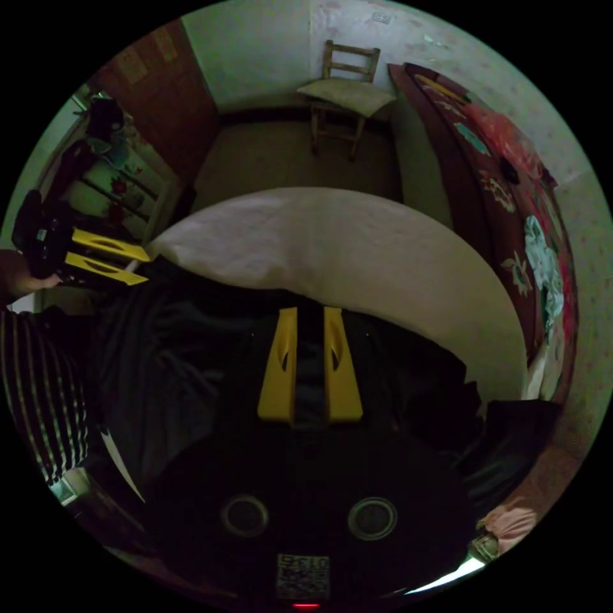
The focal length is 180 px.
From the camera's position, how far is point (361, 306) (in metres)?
0.267

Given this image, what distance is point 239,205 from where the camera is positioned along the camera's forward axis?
0.751ft

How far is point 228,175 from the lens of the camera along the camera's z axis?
40.66 inches

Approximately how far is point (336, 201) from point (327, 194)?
1.6 cm

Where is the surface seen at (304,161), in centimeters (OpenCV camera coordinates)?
(-3.7, -108.5, 102.4)

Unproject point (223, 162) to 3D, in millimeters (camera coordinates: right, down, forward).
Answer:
(-678, -1189, 1035)

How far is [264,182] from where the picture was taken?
1029 mm

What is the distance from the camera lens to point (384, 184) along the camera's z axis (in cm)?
99.9

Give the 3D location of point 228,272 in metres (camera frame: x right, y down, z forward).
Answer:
(-0.124, -0.062, 0.258)

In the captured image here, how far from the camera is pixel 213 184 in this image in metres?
1.034

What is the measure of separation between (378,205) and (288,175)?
3.751ft

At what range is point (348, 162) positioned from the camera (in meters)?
1.014

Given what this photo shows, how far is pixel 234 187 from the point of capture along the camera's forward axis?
1032 millimetres

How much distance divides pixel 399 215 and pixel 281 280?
0.207 meters

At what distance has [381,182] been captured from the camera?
39.40 inches

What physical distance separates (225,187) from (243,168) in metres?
0.200
